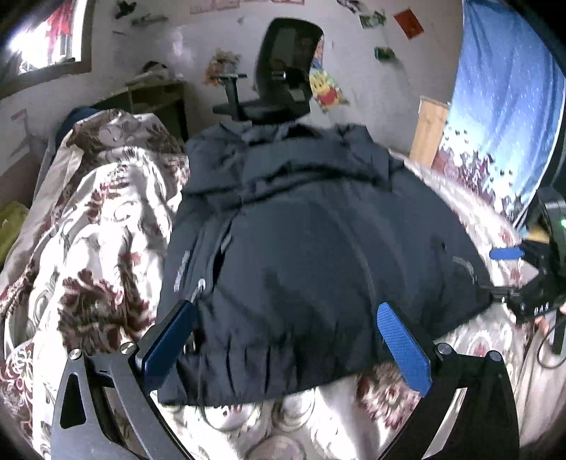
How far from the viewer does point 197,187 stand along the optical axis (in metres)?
0.367

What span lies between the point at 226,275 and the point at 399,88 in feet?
8.206

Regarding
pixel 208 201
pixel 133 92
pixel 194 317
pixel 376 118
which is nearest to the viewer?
pixel 194 317

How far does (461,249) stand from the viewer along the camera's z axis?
0.279m

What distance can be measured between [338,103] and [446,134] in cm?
119.8

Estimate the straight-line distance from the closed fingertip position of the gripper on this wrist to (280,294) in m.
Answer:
0.039

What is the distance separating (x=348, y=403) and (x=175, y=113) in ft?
6.707

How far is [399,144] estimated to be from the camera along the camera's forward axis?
2.097 metres

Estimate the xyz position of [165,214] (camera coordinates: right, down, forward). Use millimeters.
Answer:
(-214, -43, 351)

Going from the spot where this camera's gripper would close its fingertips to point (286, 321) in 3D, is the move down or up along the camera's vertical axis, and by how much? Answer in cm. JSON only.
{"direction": "down", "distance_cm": 2.9}

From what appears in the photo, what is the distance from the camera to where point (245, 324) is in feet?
0.496

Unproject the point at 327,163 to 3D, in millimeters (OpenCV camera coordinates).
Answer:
(73, -125, 345)

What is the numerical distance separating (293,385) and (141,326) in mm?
184

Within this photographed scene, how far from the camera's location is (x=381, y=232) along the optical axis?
0.258 metres

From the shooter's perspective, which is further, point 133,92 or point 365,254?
point 133,92

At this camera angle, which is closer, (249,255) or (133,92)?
(249,255)

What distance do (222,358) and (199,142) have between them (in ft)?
1.625

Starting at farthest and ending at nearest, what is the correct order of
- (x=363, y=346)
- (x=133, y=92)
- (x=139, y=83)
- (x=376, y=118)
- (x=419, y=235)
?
(x=376, y=118) > (x=139, y=83) > (x=133, y=92) > (x=419, y=235) > (x=363, y=346)

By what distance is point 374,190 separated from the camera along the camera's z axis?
0.325 m

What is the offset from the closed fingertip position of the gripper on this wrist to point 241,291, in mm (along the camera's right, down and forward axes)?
(-34, 8, 37)

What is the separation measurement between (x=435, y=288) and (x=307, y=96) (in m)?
1.181

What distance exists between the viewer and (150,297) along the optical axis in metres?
0.223

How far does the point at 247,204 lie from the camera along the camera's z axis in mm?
338

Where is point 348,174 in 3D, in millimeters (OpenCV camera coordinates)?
(115, -111, 358)

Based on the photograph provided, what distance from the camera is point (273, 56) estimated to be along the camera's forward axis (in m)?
0.752

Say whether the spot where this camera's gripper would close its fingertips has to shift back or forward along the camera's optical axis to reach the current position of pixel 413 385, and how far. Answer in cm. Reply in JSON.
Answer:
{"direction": "back", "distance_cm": 7.2}

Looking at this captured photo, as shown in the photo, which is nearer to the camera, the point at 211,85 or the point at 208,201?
the point at 208,201
